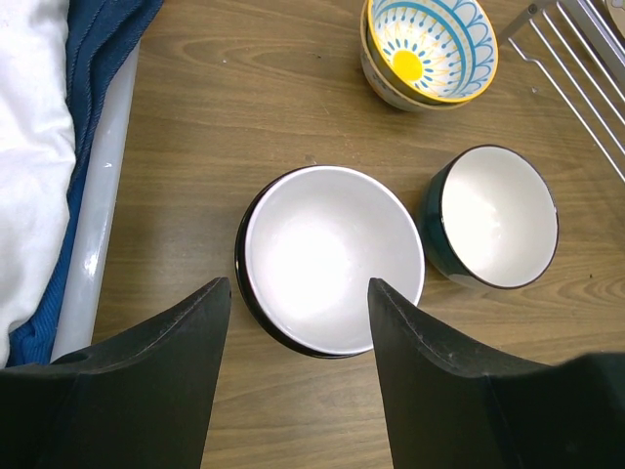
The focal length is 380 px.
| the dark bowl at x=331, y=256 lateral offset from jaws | Right 0.019 m |
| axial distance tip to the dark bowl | 0.094 m |
